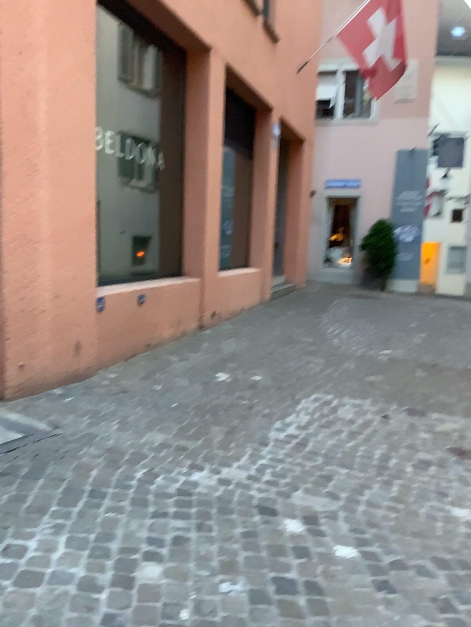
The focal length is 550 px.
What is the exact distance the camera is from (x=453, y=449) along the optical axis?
140 inches

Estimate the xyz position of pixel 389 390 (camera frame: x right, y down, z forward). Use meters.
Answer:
(1.30, 0.65, 4.67)

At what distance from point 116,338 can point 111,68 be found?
2127mm

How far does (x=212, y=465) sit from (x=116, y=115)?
288cm

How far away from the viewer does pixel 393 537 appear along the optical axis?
243 centimetres

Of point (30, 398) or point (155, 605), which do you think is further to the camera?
point (30, 398)

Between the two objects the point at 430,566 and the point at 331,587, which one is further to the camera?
the point at 430,566

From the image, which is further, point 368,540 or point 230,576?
point 368,540

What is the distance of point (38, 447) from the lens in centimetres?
291

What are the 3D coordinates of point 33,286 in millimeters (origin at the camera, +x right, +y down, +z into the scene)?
(-1352, -181, 3699)

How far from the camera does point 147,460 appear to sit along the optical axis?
9.51 ft

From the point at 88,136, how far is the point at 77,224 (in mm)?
632

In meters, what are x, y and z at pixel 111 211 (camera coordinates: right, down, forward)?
(-0.99, -0.81, 4.40)

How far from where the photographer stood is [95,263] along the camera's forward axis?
4.20 meters

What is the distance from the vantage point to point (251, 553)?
219cm

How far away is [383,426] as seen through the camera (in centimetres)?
385

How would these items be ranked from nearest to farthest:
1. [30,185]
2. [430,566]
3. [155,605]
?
[155,605], [430,566], [30,185]

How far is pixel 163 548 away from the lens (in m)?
2.14

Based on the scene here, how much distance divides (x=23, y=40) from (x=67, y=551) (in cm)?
305

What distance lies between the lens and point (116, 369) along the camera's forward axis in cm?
447

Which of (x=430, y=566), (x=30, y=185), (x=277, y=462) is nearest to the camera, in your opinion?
(x=430, y=566)

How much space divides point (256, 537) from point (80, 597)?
0.77 metres

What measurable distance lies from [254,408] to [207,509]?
147 cm
